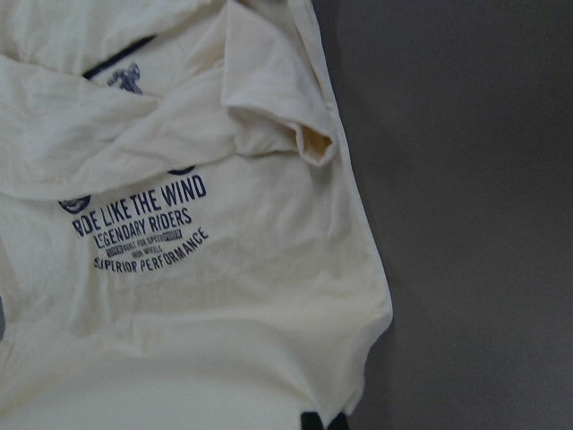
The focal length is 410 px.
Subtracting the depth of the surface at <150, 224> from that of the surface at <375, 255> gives -70 mm.
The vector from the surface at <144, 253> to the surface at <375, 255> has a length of 193 mm.
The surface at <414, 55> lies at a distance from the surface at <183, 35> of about 156 mm.
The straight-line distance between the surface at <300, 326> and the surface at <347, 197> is 100 mm.
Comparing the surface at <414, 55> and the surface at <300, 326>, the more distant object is the surface at <300, 326>.
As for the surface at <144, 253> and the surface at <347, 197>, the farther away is the surface at <144, 253>.
